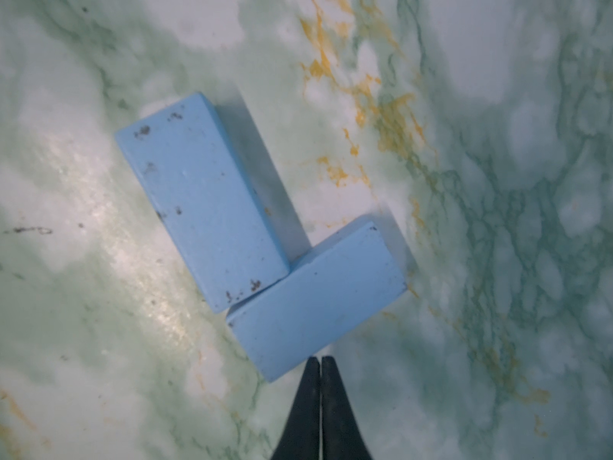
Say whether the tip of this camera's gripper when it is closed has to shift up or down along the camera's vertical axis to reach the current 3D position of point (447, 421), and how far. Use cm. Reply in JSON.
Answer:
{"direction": "down", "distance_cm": 3.6}

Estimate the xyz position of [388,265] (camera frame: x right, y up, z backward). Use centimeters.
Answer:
(3.0, -1.2, -9.2)

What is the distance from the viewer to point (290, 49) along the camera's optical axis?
3.61 inches

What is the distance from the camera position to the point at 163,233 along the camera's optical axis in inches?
3.84

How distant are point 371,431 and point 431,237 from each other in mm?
87

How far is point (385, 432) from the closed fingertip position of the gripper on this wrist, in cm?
5.6

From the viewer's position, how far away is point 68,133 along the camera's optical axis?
0.294 ft

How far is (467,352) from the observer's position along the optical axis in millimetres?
118

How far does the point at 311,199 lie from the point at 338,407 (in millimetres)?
64

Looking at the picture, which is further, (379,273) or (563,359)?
(563,359)

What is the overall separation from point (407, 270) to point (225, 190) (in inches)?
3.09

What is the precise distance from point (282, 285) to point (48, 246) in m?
0.085

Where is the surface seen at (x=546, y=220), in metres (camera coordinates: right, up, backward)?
(0.107, 0.004, -0.112)

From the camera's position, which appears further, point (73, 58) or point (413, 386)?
point (413, 386)

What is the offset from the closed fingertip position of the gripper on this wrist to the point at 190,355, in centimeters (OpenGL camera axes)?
(-5.0, 0.2, -0.9)

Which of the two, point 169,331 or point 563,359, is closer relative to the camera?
point 169,331

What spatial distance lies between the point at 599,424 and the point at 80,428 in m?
0.247

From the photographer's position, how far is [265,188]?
9.8cm

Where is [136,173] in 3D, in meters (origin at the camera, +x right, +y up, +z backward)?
(-0.050, 0.016, -0.078)

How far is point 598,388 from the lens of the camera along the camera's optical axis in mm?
129

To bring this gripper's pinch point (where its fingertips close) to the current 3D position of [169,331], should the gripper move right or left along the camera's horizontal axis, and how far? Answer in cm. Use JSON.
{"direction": "left", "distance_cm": 5.7}

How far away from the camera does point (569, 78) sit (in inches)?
4.05

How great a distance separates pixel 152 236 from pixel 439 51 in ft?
0.417

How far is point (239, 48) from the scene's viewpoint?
0.090 metres

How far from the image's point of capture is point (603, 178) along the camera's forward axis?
0.111 m
